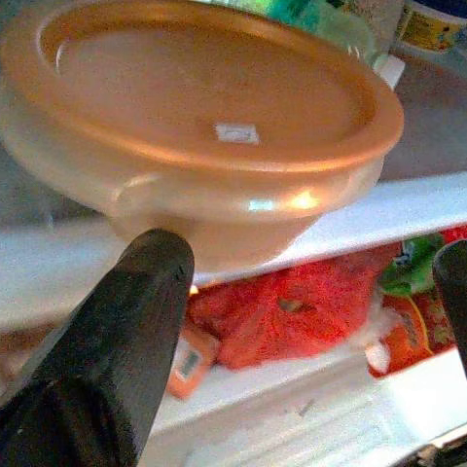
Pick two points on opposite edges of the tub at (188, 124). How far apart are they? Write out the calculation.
Real size: about 10.6 cm
Edges: (0, 41), (356, 198)
Size in the image = sqrt((356 - 0)^2 + (198 - 41)^2) = 389 px
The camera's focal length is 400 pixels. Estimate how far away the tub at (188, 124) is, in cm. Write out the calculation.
Distance from the camera = focal length * real size / size in the image = 400 * 10.6 / 389 = 10.9 cm
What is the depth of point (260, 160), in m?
0.10
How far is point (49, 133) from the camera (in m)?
0.09
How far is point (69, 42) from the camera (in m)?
0.13
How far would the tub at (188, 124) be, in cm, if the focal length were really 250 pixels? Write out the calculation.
Distance from the camera = focal length * real size / size in the image = 250 * 10.6 / 389 = 6.8 cm
